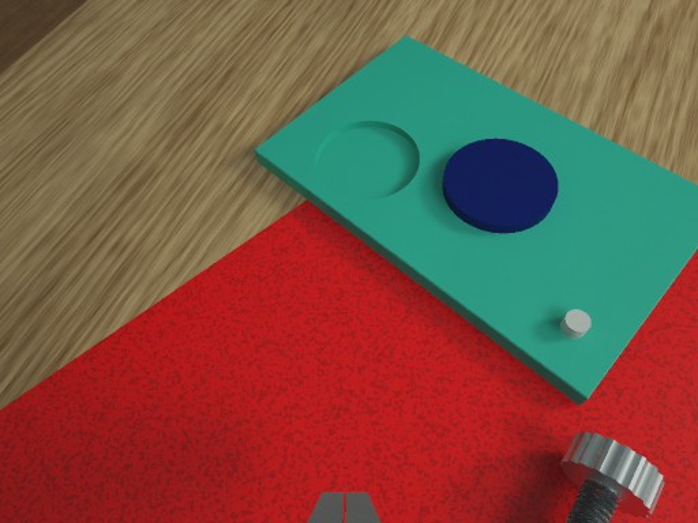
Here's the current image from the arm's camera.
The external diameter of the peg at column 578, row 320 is 0.009 m.
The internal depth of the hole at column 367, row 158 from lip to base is 0.005 m.
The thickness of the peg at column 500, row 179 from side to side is 0.051 m.
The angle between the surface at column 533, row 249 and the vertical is 90°.
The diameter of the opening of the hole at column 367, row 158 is 0.052 m.
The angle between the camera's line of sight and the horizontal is 59°.
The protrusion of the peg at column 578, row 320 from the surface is 0.007 m.
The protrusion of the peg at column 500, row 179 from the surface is 0.006 m.
